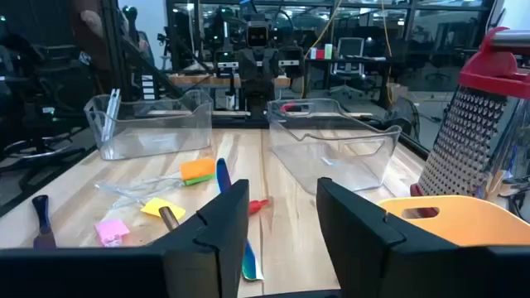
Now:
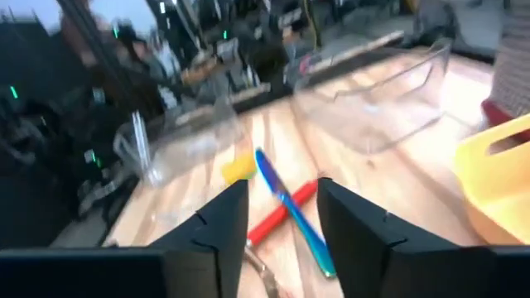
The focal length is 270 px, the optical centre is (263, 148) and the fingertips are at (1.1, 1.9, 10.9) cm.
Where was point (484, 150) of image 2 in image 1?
[400, 211]
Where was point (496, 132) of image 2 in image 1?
[412, 201]
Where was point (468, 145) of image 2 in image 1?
[392, 202]
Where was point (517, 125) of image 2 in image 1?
[426, 201]
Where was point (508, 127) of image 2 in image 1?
[420, 200]
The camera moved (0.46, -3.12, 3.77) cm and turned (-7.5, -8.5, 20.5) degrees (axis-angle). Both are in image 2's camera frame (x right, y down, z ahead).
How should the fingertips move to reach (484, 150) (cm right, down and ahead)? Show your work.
In image 1: (400, 211)
Lens distortion: small
Without the rotation = (400, 211) rotated by (7.5, 8.5, -20.5) degrees = (461, 116)
Parallax in y = 116 - 150 = -34 px
Pixels from centre = 116 - 148 = -32 px
Depth = (focal length · move down - pixels from centre · move ahead) / parallax = (270 · (-3.12) - (-32) · 3.77) / (-34) = (-842.4 - (-120.64)) / (-34) = -721.76 / (-34) = 21.2 cm
Right of the camera ≈ 17.5 cm
Down from the camera ≈ 0.2 cm
From the fingertips = (right, down, depth) - fingertips = (17.5, 0.2, 21.2) - (1.1, 1.9, 10.9) = (16.4, -1.7, 10.3) cm
Would the fingertips close on that exact spot? no
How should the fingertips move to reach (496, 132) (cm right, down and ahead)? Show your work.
In image 1: (412, 201)
Lens distortion: small
Without the rotation = (412, 201) rotated by (7.5, 8.5, -20.5) degrees = (472, 101)
Parallax in y = 101 - 132 = -31 px
Pixels from centre = 101 - 148 = -47 px
Depth = (focal length · move down - pixels from centre · move ahead) / parallax = (270 · (-3.12) - (-47) · 3.77) / (-31) = (-842.4 - (-177.19)) / (-31) = -665.21 / (-31) = 21.5 cm
Right of the camera ≈ 18.8 cm
Down from the camera ≈ -1.2 cm
From the fingertips = (right, down, depth) - fingertips = (18.8, -1.2, 21.5) - (1.1, 1.9, 10.9) = (17.7, -3.1, 10.6) cm
Would the fingertips close on that exact spot? no
